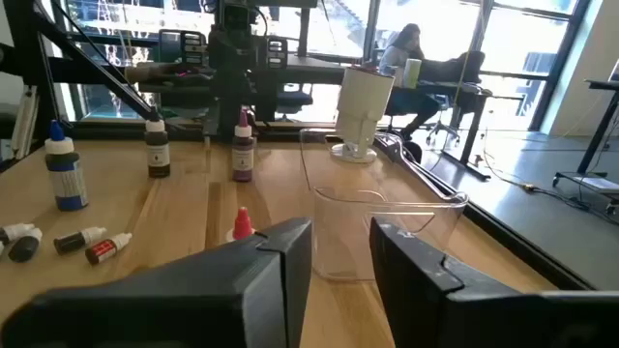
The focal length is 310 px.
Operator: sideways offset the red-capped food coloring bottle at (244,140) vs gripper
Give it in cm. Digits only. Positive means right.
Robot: -13.1
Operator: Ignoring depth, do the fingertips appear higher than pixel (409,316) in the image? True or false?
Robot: true
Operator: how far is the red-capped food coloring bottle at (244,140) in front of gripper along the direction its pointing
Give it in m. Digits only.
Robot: 0.418
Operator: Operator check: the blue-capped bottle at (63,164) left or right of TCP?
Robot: left
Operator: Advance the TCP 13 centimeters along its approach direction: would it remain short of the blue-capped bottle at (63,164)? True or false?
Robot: true
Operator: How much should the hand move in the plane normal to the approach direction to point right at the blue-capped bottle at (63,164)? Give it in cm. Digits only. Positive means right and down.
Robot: -32.9, 6.9
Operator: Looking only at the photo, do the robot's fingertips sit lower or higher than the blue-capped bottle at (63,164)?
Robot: lower
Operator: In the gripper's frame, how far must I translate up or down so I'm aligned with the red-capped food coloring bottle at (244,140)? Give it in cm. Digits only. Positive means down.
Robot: 7.5
